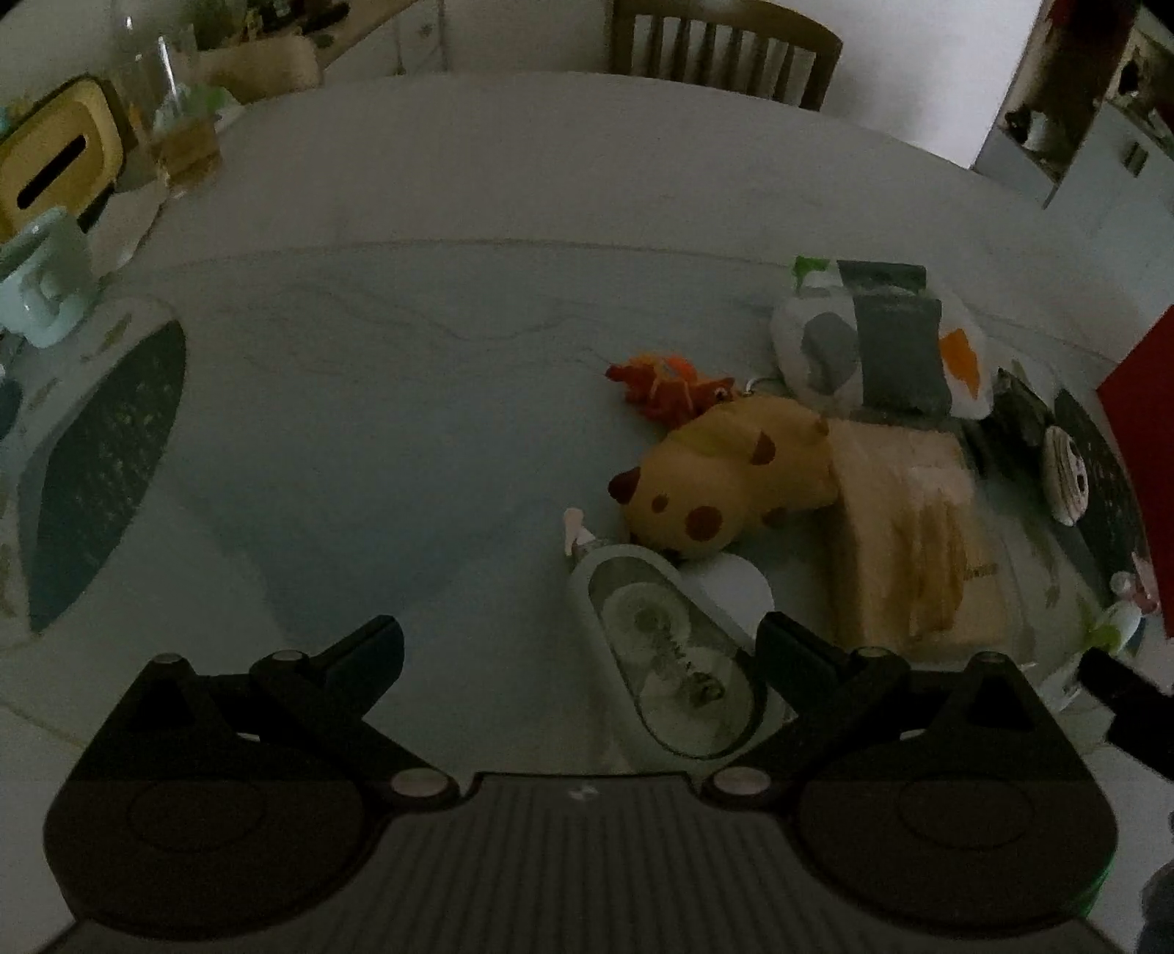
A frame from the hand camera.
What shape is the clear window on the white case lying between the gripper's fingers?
The window is a long oval with rounded ends.
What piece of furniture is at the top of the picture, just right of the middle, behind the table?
It is a wooden chair with a slatted back.
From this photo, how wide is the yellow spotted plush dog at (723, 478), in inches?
About 1.8 inches.
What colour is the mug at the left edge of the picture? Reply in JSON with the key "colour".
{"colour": "light blue-green"}
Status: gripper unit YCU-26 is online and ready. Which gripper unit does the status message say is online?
Unit YCU-26
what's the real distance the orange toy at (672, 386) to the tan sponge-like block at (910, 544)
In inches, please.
About 4.8 inches.
